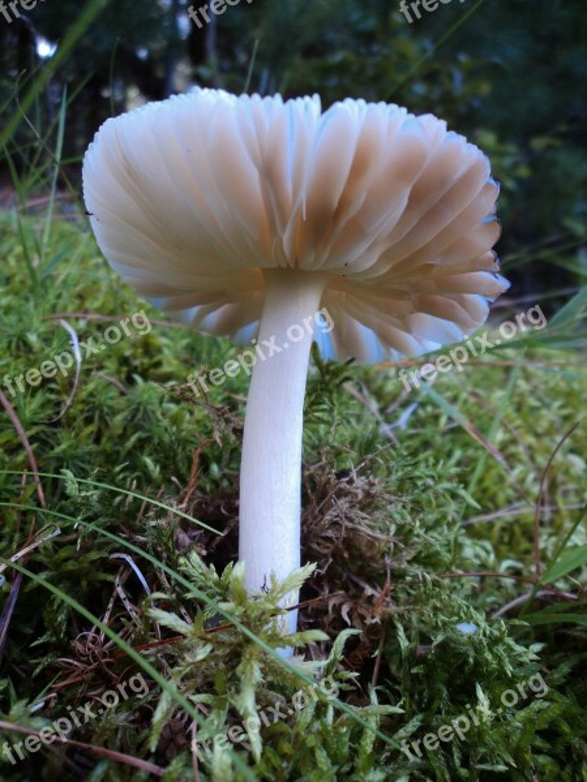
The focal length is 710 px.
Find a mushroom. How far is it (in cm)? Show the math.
Pixel: (295, 253)
Edge pixels: (244, 97), (295, 624)
Size in pixels = √((295 - 244)² + (624 - 97)²) = 529 px
Real size ≈ 8.8 cm
Depth = focal length · real size / size in pixels = 710 · 8.8 / 529 = 11.8 cm
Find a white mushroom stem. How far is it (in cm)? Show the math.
Pixel: (278, 430)
Edge pixels: (283, 628), (291, 271)
Size in pixels = √((291 - 283)² + (628 - 271)²) = 357 px
Real size ≈ 6.4 cm
Depth = focal length · real size / size in pixels = 710 · 6.4 / 357 = 12.7 cm
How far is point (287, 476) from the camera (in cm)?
12.6
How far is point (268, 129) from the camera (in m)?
0.100
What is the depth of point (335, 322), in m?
0.162
